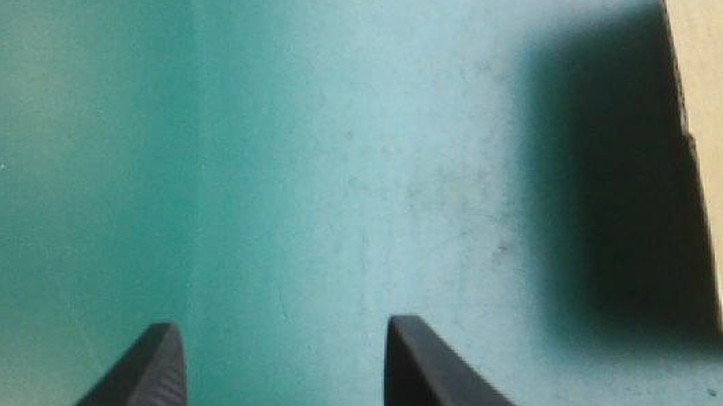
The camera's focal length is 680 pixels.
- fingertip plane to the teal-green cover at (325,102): 19.9 centimeters
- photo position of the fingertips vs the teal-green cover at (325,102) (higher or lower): Lower
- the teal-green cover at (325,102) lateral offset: Right: 2.2 centimeters
